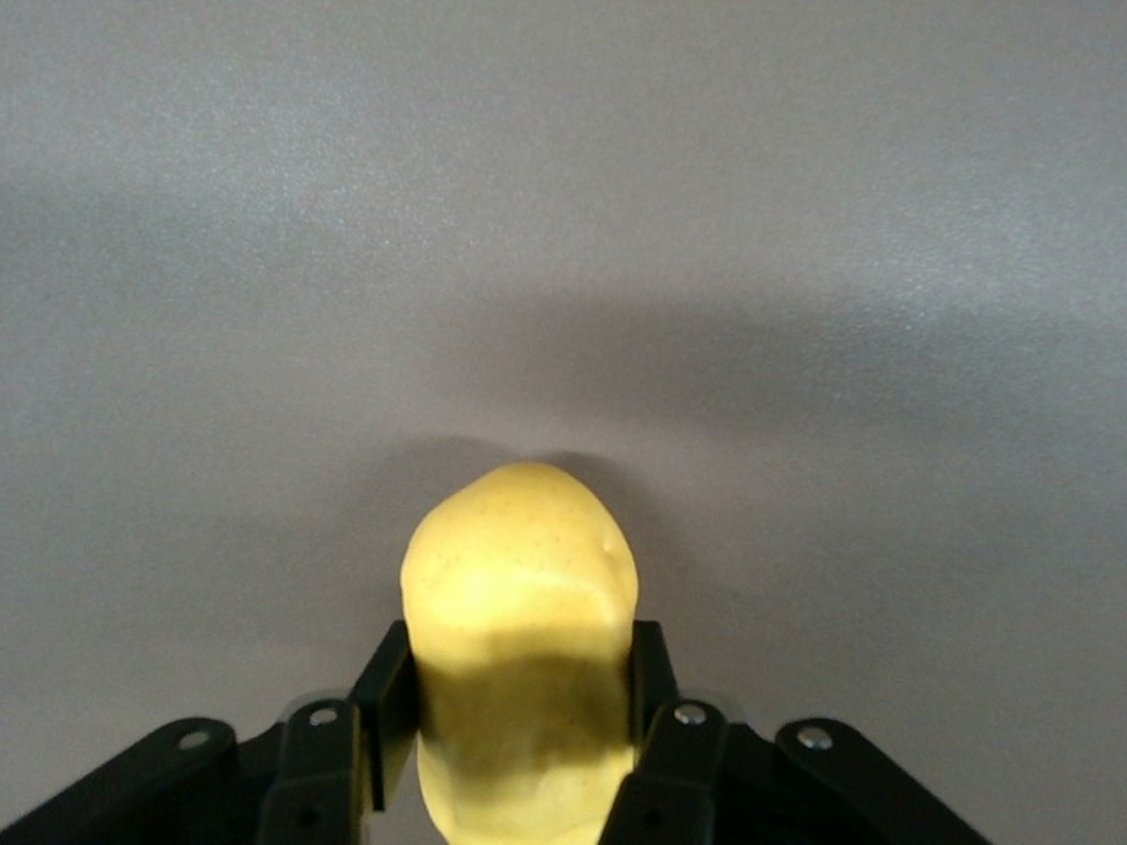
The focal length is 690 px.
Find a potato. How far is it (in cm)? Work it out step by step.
Position in the image: (522, 668)
Endpoints: (412, 653), (629, 653)
Apparent size = 629 - 412 = 217 px
Real size ≈ 4.3 cm
Distance from the camera = focal length × real size / apparent size = 690 × 4.3 / 217 = 13.7 cm
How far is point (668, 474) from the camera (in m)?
0.166
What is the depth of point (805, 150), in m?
0.149
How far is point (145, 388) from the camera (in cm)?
16.4
